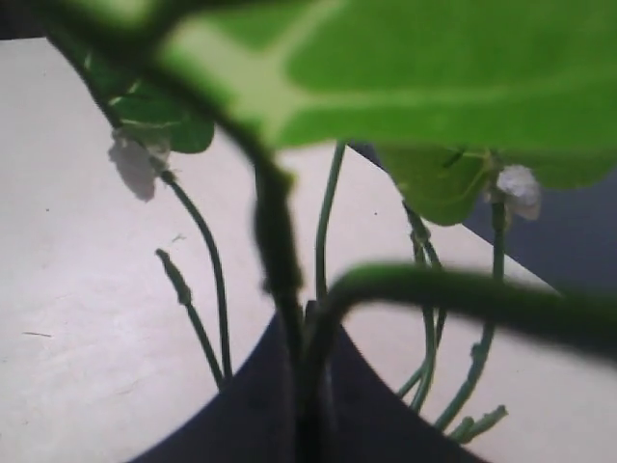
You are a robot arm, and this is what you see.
<question>Which is at a greater distance from the camera, the spot at column 174, row 410 or the spot at column 365, row 424?</question>
<answer>the spot at column 174, row 410</answer>
<question>Along the viewing direction, how far away is the spot at column 350, row 421? No need to be exact. Don't use digits.</question>
<answer>sixty-nine millimetres</answer>
<question>Estimate the camera's range to the spot at column 347, row 352. No need to be exact. Don't use digits.</question>
<answer>ninety-two millimetres</answer>
